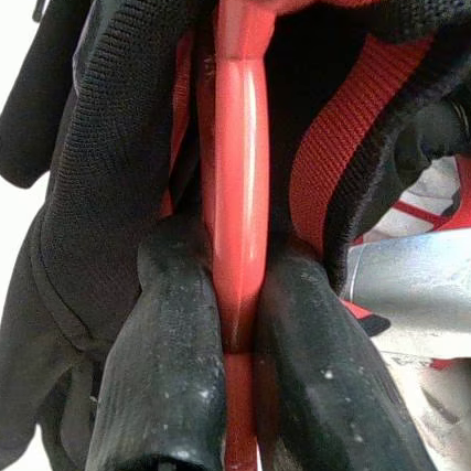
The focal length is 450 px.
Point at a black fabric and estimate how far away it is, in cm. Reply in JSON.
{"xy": [156, 373], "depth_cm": 5.5}
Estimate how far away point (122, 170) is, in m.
0.10
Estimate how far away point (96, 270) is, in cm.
12.9
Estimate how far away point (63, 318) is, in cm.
16.6
